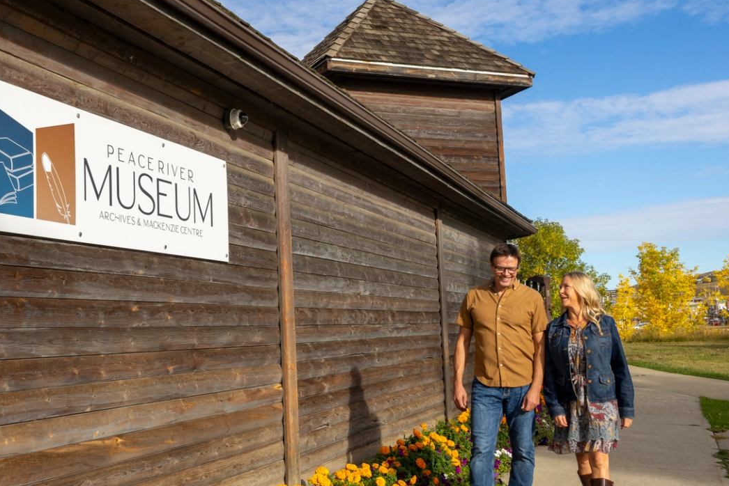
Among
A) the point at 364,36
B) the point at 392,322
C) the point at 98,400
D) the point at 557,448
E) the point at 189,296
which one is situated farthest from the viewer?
the point at 364,36

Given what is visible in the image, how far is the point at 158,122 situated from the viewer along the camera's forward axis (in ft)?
14.3

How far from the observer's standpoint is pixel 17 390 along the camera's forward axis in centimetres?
315

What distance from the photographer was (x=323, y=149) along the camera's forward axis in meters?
6.74

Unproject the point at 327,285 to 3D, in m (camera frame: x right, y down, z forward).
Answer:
(-0.32, 0.35, 6.52)

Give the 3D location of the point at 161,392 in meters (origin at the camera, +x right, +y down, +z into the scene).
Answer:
(-1.10, 0.81, 4.12)

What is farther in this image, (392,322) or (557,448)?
(392,322)

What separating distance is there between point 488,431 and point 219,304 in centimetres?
216

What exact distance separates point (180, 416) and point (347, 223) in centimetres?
320

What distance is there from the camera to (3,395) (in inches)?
121

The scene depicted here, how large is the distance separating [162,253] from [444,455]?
12.8 ft

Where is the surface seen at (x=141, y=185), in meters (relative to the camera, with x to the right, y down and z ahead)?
(-1.20, -0.31, 4.11)

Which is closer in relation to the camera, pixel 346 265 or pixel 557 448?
pixel 557 448

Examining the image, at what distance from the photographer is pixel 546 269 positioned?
4494cm

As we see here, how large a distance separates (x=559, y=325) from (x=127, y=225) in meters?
3.19

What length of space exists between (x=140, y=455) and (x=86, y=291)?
3.03 ft

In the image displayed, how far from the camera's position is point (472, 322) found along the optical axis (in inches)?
235

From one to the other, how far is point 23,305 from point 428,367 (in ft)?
21.6

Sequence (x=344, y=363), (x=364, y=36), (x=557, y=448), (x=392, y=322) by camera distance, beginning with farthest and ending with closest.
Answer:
(x=364, y=36)
(x=392, y=322)
(x=344, y=363)
(x=557, y=448)

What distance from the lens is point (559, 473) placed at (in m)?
8.08

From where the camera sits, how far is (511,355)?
5.68 meters

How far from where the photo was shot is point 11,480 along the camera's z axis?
3.09 metres
